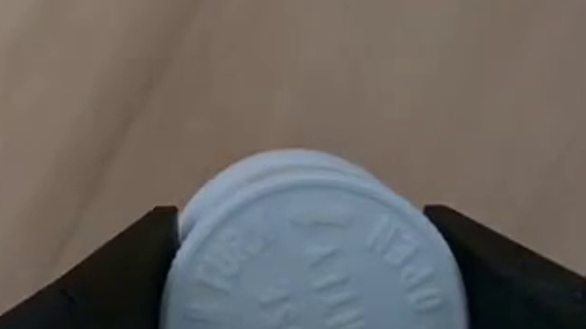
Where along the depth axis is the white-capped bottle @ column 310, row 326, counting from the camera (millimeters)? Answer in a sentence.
Measured from the camera, the white-capped bottle @ column 310, row 326 is 87 millimeters away.
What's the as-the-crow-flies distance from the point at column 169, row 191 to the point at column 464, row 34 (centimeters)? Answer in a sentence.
The Euclidean distance from the point at column 169, row 191 to the point at column 464, row 34 measures 10.7 centimeters.
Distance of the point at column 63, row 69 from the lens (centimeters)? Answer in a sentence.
The point at column 63, row 69 lies at roughly 22.1 centimeters from the camera.
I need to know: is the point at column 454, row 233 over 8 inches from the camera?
No.
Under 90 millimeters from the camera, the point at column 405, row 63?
No.
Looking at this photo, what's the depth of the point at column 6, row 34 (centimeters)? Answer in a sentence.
The distance between the lens and the point at column 6, row 34 is 21.6 centimeters.
